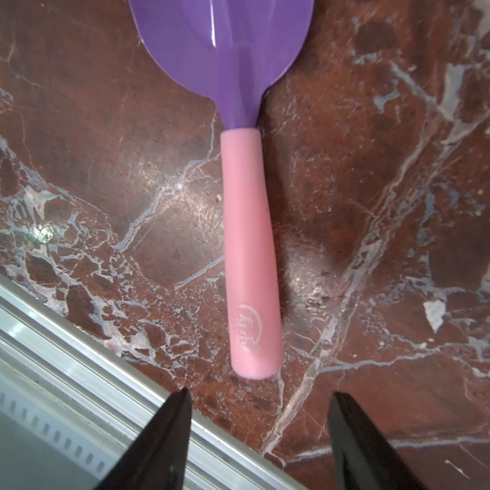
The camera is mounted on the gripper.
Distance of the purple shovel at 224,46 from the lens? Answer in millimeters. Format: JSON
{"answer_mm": 108}
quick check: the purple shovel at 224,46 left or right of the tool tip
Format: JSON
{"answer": "left"}
